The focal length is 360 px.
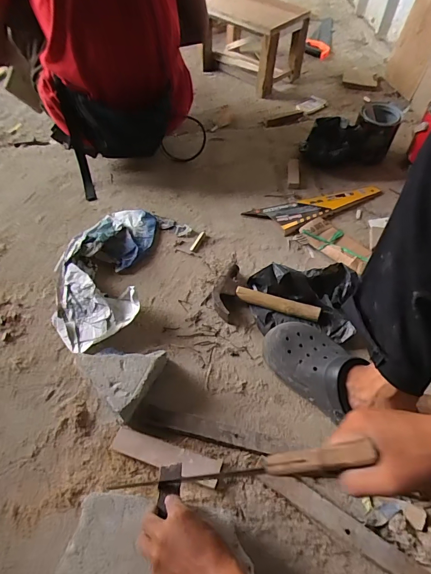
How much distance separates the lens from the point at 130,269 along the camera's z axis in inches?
31.19

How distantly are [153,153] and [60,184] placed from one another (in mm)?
260

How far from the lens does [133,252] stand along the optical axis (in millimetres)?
804

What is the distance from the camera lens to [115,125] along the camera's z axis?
83.3 cm

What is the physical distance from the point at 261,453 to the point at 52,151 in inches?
37.85

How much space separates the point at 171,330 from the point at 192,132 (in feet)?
2.248

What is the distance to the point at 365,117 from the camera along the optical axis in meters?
0.936

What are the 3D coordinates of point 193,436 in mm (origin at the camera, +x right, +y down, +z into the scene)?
(-36, 243, 588)

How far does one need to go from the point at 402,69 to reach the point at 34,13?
1206mm

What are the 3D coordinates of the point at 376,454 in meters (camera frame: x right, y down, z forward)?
(0.138, 0.145, 0.313)

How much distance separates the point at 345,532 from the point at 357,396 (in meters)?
0.189

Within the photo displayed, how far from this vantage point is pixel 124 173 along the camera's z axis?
952mm

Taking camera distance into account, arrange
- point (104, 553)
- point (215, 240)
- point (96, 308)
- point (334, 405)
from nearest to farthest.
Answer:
point (104, 553) < point (334, 405) < point (96, 308) < point (215, 240)

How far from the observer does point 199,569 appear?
0.372 m

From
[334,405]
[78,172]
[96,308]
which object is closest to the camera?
[334,405]

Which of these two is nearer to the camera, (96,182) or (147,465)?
(147,465)

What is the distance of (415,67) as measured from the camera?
4.202 ft

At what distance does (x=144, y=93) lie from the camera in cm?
87.2

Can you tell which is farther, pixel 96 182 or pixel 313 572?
pixel 96 182

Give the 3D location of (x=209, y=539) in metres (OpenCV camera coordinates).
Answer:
(-0.006, 0.272, 0.391)

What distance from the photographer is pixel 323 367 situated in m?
0.592

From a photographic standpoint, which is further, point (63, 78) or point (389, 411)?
point (63, 78)

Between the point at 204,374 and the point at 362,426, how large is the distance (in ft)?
1.213
